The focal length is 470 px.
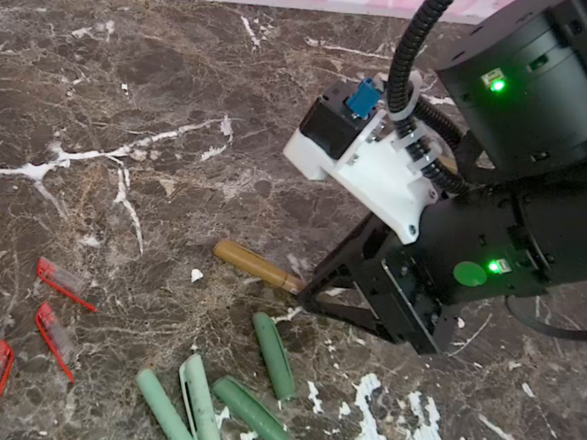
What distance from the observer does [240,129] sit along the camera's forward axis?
1.409 feet

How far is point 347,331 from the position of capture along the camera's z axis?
15.10 inches

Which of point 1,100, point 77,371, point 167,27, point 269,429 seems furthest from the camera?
point 167,27

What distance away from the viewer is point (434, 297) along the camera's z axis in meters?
0.297

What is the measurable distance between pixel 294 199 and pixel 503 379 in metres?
0.215

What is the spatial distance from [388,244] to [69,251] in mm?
210

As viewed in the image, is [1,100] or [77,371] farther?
[1,100]

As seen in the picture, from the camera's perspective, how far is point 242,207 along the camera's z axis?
0.390m

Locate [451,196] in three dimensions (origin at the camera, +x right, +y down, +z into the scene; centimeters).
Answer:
(8.1, -1.2, 28.7)

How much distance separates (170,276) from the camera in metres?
0.333

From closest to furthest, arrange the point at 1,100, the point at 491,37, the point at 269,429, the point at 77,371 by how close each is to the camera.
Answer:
the point at 491,37 < the point at 77,371 < the point at 269,429 < the point at 1,100

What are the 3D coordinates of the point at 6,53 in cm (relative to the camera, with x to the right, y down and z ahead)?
(-24.2, -13.4, 35.2)

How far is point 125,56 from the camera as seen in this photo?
0.409 metres

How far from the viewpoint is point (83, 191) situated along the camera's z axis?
0.330 meters

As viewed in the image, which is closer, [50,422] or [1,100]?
[50,422]

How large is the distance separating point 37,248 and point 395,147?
23.7 centimetres

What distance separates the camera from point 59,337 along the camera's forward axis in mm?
271

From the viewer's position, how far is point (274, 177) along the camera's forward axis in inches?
16.61

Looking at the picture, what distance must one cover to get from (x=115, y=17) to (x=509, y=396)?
1.508ft

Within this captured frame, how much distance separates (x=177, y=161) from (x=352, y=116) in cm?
16.9

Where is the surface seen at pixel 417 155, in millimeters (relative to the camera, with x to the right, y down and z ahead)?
(61, -32, 274)

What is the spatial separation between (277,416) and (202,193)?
0.169 m

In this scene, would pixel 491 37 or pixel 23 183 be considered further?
pixel 23 183
